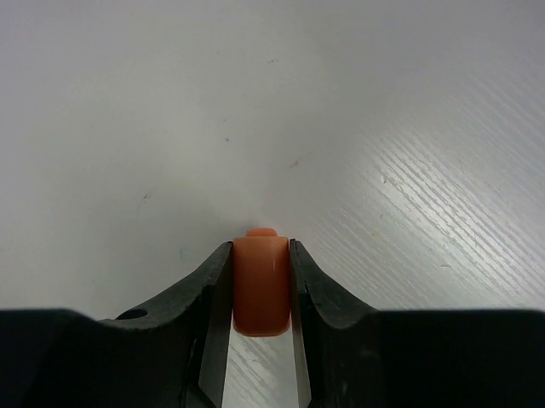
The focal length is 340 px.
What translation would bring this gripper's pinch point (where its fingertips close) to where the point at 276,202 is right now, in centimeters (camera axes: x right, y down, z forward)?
(0.6, -2.1, 2.2)

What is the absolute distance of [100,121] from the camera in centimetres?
18.3

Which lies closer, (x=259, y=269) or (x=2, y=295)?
(x=259, y=269)

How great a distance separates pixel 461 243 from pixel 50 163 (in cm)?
22.0

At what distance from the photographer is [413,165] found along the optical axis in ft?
0.539

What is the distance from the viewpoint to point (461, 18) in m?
0.164

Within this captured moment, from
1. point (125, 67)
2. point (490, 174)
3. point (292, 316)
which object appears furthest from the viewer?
point (125, 67)

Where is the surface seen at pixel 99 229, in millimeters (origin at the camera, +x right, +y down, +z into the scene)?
(-94, 13, 181)

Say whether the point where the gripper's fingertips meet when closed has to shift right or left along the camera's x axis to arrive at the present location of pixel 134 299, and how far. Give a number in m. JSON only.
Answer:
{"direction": "left", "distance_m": 0.069}

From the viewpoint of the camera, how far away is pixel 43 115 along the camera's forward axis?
186 millimetres

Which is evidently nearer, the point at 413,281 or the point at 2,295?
the point at 413,281

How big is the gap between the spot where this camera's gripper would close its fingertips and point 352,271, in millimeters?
49

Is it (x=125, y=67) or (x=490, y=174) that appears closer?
(x=490, y=174)

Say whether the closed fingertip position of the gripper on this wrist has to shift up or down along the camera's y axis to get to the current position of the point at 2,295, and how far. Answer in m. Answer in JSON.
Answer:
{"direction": "down", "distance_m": 0.030}

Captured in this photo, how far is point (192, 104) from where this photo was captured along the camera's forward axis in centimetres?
17.7

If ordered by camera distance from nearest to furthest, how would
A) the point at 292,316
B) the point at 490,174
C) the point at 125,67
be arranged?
the point at 292,316, the point at 490,174, the point at 125,67

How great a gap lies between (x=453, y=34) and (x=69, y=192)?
216mm

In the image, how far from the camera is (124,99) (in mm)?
181

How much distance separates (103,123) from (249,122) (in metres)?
0.081

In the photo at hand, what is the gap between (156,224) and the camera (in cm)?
17.7

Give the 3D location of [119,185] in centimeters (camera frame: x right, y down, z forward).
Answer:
(-8.3, -1.1, 18.0)

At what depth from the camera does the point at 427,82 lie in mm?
165

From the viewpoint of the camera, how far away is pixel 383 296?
16.4cm

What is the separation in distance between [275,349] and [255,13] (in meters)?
0.174

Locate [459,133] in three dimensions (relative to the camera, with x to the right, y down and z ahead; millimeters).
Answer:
(90, -36, 163)

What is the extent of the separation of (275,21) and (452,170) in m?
0.117

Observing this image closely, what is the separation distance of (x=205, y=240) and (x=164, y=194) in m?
0.033
